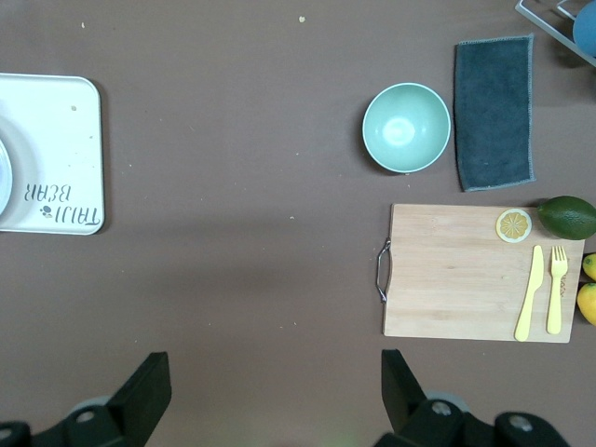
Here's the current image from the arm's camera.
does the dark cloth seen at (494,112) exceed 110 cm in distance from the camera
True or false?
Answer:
false
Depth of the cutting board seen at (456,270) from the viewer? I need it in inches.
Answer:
about 24.4 in
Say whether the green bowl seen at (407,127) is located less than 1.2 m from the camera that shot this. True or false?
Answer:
true
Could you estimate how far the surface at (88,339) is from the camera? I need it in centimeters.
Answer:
about 66.4 cm
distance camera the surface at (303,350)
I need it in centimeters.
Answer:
about 65.8 cm
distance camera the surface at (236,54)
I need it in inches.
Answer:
about 22.8 in
